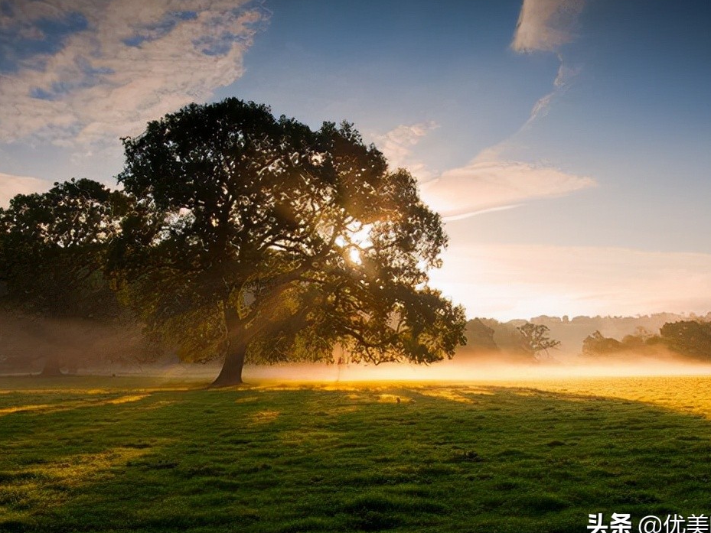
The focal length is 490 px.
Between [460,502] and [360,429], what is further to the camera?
[360,429]

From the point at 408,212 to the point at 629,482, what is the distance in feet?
103

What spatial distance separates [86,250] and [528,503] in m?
51.1

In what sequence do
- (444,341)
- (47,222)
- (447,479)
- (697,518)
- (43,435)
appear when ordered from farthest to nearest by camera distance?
(47,222), (444,341), (43,435), (447,479), (697,518)

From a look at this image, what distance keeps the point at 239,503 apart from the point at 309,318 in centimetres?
3247

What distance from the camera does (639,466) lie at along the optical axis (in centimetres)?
1172

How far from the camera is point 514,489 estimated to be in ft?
34.1

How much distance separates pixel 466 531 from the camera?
331 inches

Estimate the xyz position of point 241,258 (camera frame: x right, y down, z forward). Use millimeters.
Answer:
(-8847, -659, 37876)

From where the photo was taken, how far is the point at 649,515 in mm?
8802

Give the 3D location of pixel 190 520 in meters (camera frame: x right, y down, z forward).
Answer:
(-3.11, 4.77, 9.17)

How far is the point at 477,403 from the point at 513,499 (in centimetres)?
1596

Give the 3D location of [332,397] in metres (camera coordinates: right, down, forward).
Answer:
(-1.36, 7.79, 28.97)

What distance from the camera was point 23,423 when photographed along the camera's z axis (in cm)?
1983

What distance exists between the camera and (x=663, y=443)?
13712 mm

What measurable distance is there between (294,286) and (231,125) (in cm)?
1421

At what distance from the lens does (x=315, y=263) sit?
1598 inches

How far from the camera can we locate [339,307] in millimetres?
42728

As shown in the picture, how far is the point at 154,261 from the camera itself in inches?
1483

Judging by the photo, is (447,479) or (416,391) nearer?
(447,479)

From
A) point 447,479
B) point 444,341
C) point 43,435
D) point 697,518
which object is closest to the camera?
point 697,518

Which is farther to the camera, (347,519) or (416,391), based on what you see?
(416,391)

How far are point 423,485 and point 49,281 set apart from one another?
59.6 metres
